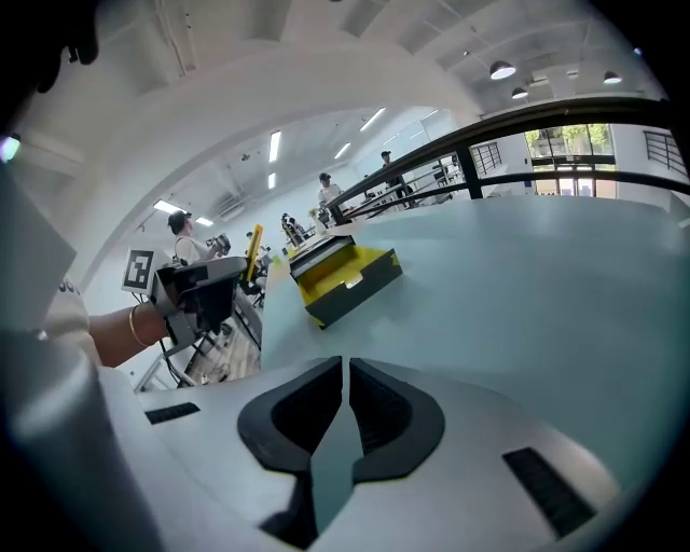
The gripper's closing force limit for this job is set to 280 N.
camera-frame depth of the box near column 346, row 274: 420 mm
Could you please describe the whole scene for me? A fisheye view looks past a pair of dark gripper jaws onto a pale tabletop, where an open black and yellow box sits. On the left, a person's arm reaches in beside another handheld device with a black and white marker. Several people, dark railings and ceiling lights can be seen in the bright, white-walled room behind.
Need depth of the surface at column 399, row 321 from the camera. 211 mm
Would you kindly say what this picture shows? It shows a gripper's view of a pale table in a large, bright indoor space, with an open container on the table and people in the background.
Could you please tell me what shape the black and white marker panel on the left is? The marker panel is roughly square.
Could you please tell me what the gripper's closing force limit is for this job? The closing force limit is 280 N.
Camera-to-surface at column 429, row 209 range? 595 mm
